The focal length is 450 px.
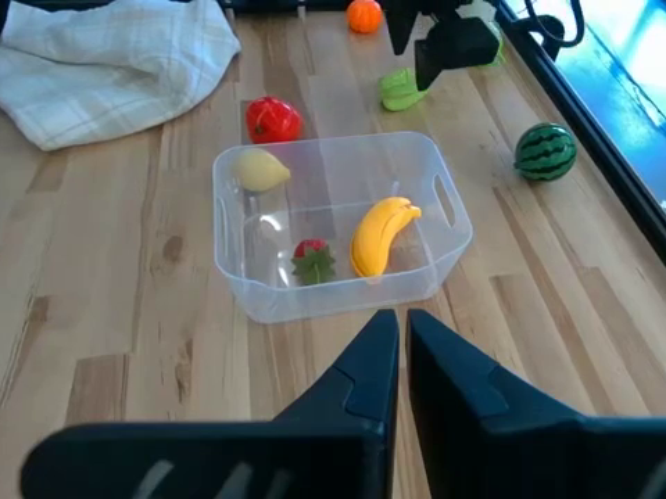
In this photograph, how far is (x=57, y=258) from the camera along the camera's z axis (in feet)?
1.382

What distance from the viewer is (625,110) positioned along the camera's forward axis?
2.400 metres

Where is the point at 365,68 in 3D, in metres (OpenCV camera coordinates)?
(0.046, -0.252, 0.628)

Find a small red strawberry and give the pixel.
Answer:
(314, 259)

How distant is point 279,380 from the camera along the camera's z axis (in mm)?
359

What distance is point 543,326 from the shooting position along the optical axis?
39.4cm

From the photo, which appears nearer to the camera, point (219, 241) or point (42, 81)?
point (219, 241)

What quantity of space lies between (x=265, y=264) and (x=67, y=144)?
266mm

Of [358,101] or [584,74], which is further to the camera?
[584,74]

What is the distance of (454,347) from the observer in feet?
0.269

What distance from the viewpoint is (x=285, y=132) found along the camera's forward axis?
493mm

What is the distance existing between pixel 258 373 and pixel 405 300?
5.55 inches

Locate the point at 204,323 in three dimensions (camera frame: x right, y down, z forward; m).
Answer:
(-0.107, 0.063, 0.387)

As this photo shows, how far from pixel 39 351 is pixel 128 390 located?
8.2 centimetres

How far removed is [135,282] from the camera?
409 mm

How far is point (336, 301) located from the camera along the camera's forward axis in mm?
380

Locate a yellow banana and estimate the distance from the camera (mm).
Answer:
(383,232), 408 mm

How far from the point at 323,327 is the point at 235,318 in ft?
0.250

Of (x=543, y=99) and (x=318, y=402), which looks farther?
(x=543, y=99)
